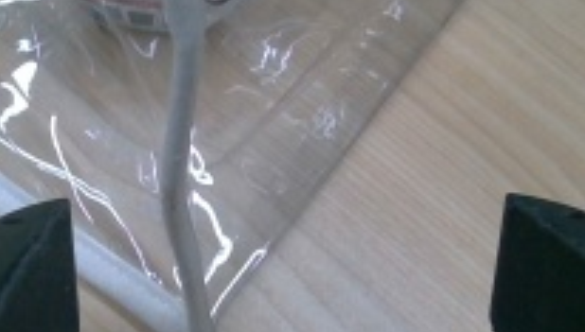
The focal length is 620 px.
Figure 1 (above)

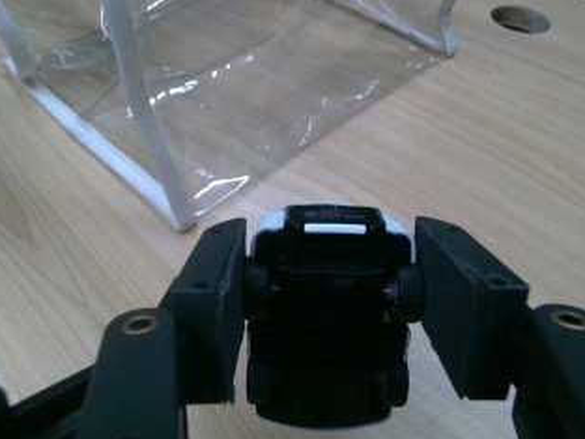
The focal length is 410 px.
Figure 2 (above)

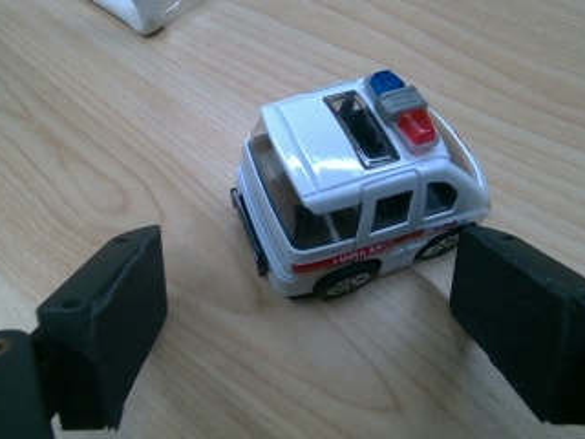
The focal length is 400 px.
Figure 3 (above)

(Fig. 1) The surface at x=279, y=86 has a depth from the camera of 22.4 centimeters.
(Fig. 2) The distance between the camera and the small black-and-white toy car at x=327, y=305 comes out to 9.3 centimeters.
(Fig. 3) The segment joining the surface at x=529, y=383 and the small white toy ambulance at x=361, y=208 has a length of 4.3 centimeters.
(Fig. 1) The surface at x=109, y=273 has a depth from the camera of 17.3 centimeters.
